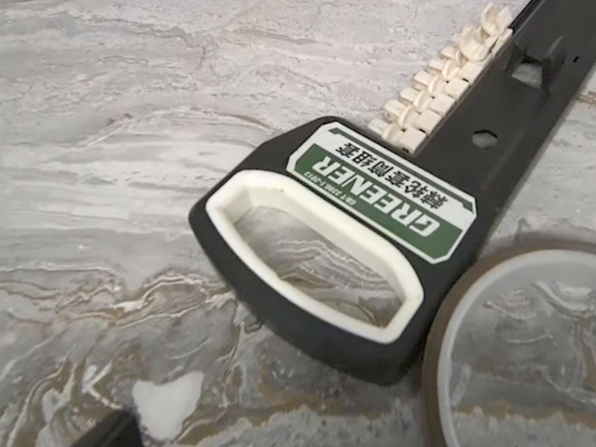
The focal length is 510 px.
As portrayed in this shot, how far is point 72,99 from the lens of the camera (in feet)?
0.855

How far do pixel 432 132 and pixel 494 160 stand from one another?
28 millimetres

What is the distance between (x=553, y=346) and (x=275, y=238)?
0.102m

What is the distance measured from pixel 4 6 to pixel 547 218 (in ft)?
1.032

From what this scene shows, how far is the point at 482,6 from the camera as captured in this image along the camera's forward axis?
0.849 feet

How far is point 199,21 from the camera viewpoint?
28.4cm

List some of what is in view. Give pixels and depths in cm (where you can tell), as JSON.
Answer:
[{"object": "tape ring", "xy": [441, 367]}, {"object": "black tool rack", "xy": [395, 217], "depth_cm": 17.8}]

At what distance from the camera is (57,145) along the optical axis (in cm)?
24.4

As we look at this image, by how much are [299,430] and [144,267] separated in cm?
8.1

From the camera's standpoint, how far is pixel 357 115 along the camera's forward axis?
0.226m

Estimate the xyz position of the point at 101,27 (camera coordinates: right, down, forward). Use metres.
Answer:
(-0.104, -0.101, 0.292)

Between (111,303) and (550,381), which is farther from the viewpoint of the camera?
(111,303)

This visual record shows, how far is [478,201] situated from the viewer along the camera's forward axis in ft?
0.583

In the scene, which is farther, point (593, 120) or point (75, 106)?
point (75, 106)

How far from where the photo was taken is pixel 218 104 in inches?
9.59

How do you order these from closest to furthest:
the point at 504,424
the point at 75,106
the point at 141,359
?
the point at 504,424, the point at 141,359, the point at 75,106

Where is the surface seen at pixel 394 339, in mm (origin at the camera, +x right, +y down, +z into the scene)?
(30, 32, 157)

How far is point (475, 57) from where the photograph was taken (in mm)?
221
